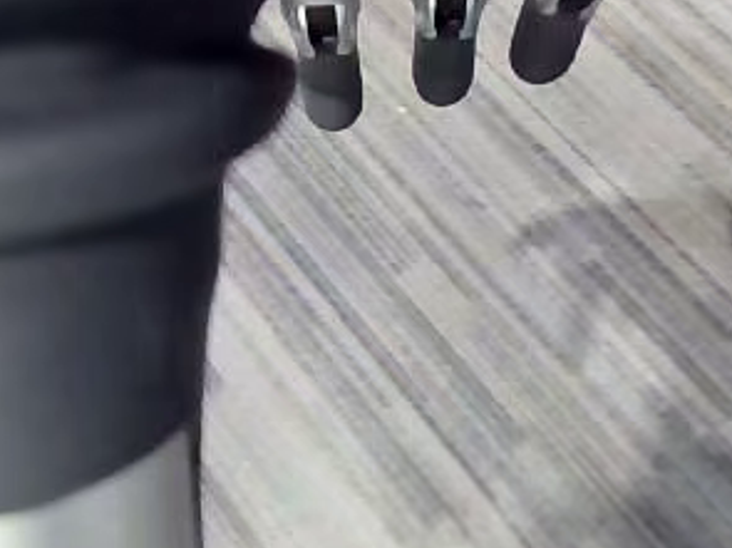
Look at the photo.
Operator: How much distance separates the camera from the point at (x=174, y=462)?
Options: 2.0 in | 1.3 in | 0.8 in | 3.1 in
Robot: 3.1 in
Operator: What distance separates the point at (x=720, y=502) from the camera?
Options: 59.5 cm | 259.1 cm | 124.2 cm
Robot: 59.5 cm
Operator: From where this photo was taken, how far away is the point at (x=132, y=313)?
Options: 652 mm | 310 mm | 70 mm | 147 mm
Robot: 70 mm
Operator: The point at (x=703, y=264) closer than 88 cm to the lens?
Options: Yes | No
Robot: Yes
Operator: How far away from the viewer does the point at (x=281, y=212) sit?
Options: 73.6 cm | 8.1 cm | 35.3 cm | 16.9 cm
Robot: 73.6 cm
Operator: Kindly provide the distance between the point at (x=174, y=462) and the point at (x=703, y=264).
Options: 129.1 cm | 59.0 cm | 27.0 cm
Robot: 59.0 cm
